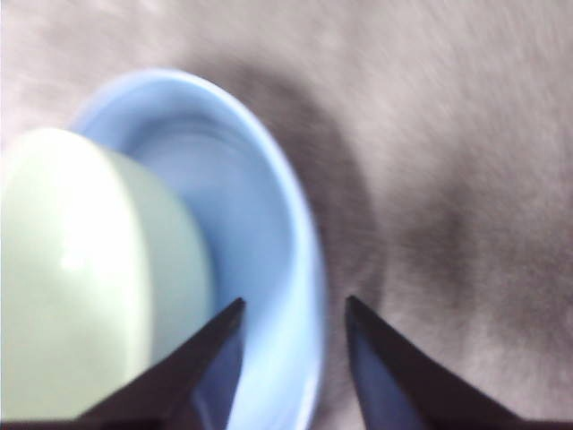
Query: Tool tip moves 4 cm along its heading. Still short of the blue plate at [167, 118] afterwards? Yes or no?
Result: yes
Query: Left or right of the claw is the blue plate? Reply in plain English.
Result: Left, no doubt.
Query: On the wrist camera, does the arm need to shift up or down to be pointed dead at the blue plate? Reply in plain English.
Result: Nudge it up.
